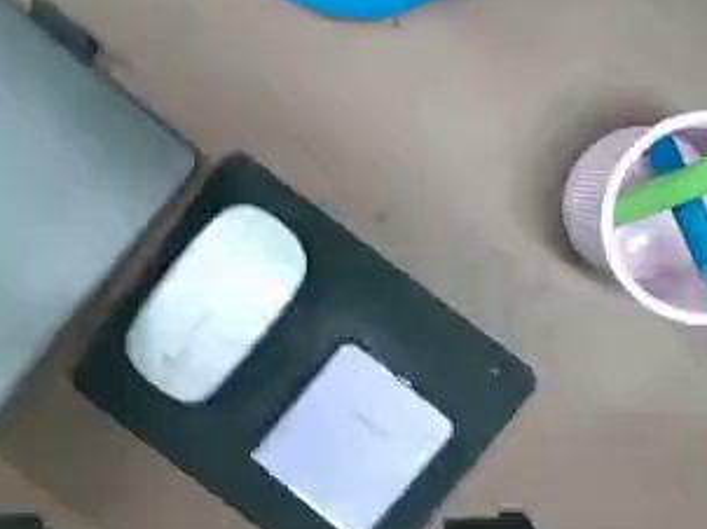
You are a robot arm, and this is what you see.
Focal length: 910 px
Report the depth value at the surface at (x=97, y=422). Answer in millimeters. Estimated at 503 millimeters.
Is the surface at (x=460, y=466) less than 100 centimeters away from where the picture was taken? yep
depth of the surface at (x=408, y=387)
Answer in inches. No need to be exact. 19 inches, roughly.
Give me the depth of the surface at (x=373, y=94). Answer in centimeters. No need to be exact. Roughly 48 centimeters from the viewpoint.
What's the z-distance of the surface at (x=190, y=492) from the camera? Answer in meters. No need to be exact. Maybe 0.51 meters.
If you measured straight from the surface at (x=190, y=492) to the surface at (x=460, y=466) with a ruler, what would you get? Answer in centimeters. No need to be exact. 15 centimeters
